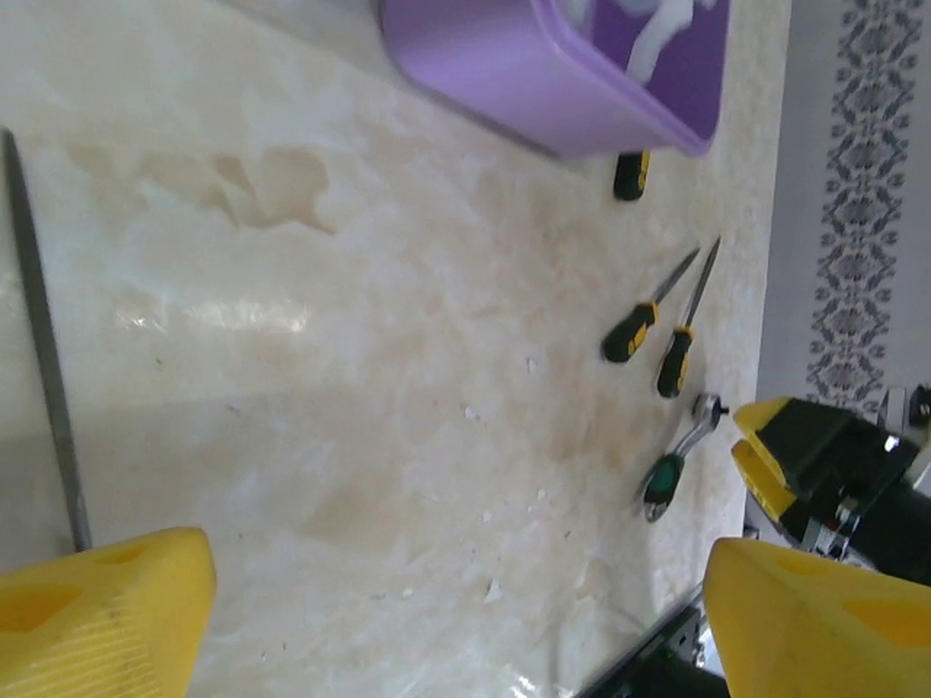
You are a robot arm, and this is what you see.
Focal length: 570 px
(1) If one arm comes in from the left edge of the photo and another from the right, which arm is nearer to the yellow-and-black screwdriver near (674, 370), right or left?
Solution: Right.
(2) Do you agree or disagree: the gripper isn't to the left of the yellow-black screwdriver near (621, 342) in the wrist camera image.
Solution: Disagree.
